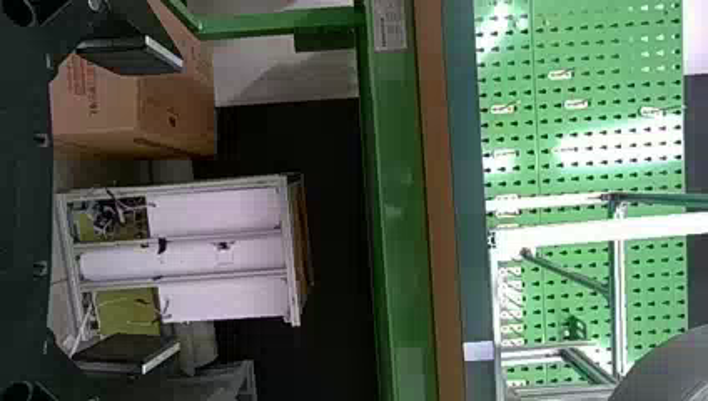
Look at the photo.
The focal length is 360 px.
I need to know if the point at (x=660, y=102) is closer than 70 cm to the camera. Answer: no
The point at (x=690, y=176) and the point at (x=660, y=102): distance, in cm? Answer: approx. 28.7 cm
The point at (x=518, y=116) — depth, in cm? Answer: approx. 119.4 cm
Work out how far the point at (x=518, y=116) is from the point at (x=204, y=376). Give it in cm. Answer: approx. 132.3 cm
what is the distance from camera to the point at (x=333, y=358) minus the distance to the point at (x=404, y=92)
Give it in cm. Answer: approx. 82.4 cm
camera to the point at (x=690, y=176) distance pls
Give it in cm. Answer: approx. 124.3 cm
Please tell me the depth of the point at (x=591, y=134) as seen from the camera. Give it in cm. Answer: approx. 119.9 cm
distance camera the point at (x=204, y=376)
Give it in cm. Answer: approx. 113.3 cm
